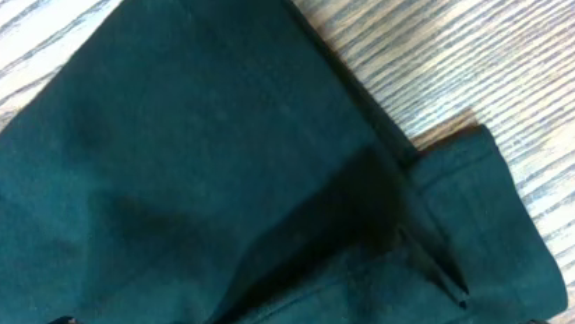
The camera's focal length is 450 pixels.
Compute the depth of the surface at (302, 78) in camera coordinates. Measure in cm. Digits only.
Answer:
14.3
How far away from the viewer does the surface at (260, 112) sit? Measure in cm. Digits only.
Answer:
14.9
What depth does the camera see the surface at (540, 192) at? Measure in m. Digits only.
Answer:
0.165
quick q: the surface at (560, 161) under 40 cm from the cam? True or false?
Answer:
True
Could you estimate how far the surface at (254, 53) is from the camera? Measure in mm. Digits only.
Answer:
141
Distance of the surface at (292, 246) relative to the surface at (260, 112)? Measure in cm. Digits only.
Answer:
5.2
